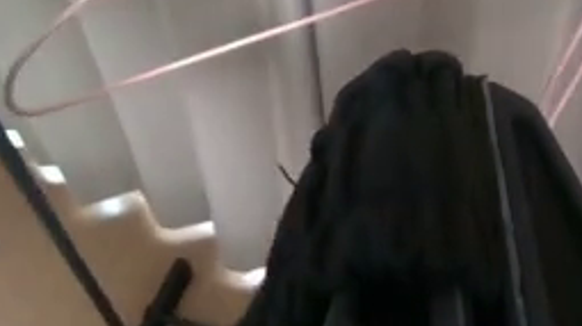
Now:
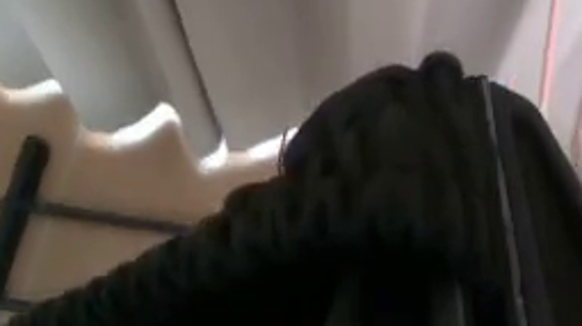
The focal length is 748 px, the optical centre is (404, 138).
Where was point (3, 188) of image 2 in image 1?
[150, 299]
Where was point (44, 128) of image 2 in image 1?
[191, 257]
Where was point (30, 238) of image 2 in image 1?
out of view
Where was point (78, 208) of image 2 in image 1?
out of view
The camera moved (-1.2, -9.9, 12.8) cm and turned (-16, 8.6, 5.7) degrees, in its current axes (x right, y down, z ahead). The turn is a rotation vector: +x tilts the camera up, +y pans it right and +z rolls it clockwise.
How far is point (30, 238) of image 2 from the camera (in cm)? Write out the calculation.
Same point in image 1: out of view, so can't triangulate
Depth ≈ 124.4 cm
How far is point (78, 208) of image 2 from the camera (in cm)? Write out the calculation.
Same point in image 1: out of view, so can't triangulate
Depth ≈ 126.7 cm
